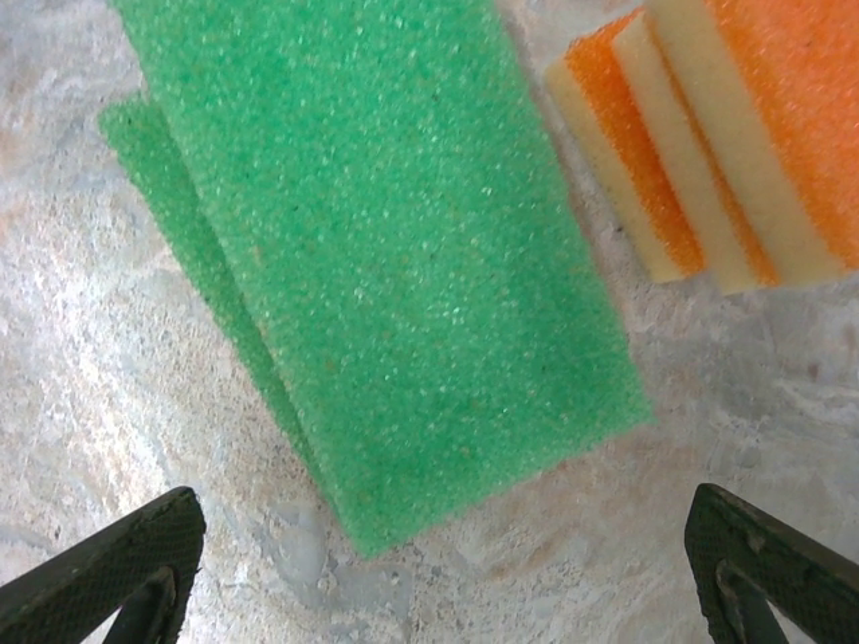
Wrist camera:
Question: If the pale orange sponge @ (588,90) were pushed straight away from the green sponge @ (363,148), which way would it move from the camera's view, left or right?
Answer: right

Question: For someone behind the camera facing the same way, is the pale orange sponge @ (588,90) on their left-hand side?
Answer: no

